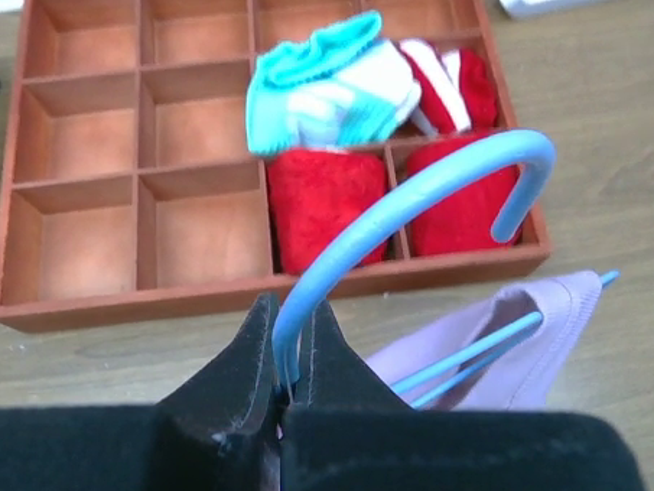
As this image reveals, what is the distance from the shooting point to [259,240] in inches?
15.75

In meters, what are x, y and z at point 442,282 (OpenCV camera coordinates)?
(0.077, 0.024, 0.380)

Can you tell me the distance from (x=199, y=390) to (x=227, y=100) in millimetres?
385

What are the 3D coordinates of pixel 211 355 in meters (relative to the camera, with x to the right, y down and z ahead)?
(-0.077, 0.073, 0.377)

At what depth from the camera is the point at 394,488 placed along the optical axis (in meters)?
0.03

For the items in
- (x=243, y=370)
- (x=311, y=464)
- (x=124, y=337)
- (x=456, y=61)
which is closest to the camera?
(x=311, y=464)

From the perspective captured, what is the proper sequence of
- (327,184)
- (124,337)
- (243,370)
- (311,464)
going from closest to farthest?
1. (311,464)
2. (243,370)
3. (327,184)
4. (124,337)

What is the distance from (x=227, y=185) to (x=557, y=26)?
1.006 feet

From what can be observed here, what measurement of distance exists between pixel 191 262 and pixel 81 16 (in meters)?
0.23

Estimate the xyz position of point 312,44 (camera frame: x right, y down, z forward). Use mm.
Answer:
(-9, -128, 358)

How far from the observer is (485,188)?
0.36 metres

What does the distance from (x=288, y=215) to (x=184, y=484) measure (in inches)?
11.86

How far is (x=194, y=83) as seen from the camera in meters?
0.42

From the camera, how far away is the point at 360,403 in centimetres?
8.0

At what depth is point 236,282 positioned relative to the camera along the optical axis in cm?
34.4

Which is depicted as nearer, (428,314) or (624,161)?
(428,314)

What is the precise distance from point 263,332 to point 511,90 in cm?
39.5

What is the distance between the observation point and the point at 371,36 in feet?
1.16

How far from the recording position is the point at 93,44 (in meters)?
0.46

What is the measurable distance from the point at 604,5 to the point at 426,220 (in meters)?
0.28

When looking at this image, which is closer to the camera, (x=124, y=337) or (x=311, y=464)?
(x=311, y=464)

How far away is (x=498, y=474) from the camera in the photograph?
32mm

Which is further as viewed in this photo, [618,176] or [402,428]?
[618,176]
